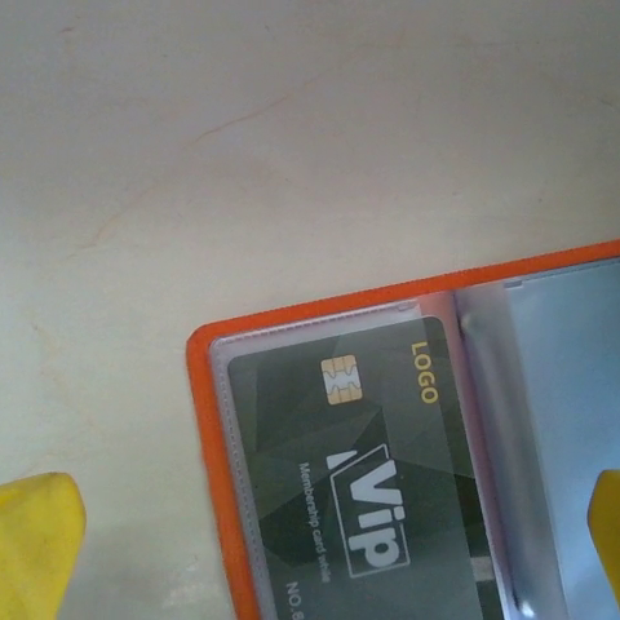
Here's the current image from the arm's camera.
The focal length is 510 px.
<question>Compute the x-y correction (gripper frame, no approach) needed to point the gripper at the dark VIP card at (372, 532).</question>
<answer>1.0 cm right / 3.1 cm down.</answer>
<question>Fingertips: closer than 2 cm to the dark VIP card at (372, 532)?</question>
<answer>No.</answer>
